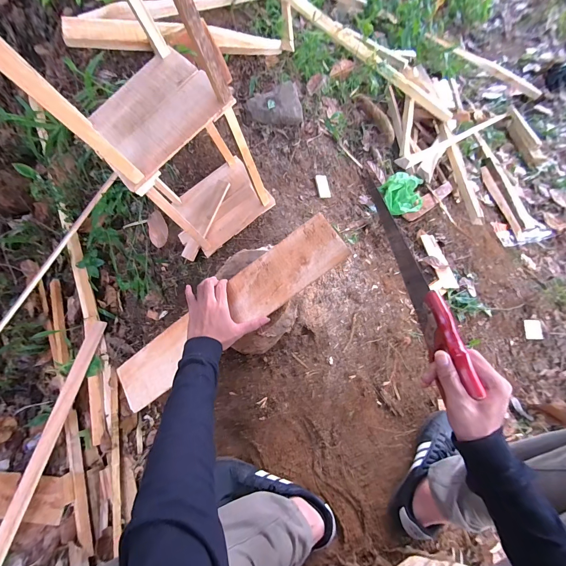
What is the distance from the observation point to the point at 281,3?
39.93 inches

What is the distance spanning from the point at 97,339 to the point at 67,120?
2.270 feet

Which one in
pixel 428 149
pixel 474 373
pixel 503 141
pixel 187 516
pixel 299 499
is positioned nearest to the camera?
pixel 187 516

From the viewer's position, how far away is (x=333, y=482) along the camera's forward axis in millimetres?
633

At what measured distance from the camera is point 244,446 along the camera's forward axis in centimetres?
64.6

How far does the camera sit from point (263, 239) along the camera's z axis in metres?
0.810

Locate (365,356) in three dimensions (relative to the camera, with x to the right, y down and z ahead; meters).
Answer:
(0.203, 0.182, 0.717)

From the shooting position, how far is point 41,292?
107.4 cm

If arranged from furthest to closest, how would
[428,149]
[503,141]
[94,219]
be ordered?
[503,141] → [428,149] → [94,219]

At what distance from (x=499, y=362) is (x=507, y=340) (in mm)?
79

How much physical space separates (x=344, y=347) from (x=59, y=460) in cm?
85.7

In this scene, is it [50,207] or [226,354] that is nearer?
[226,354]

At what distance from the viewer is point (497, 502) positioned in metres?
0.329

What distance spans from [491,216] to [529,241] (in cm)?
19.0

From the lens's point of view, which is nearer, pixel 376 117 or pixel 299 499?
pixel 299 499

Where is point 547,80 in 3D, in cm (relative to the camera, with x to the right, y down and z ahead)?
(154.2, -117.8, 170.1)

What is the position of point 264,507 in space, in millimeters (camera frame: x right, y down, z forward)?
(-30, 367, 476)

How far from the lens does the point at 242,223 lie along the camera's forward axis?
0.802m

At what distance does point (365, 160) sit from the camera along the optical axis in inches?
41.99

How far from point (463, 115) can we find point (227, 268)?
1.241m

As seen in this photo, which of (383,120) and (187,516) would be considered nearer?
(187,516)

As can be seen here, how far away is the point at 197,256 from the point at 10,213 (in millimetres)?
932

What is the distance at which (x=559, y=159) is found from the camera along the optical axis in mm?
1470
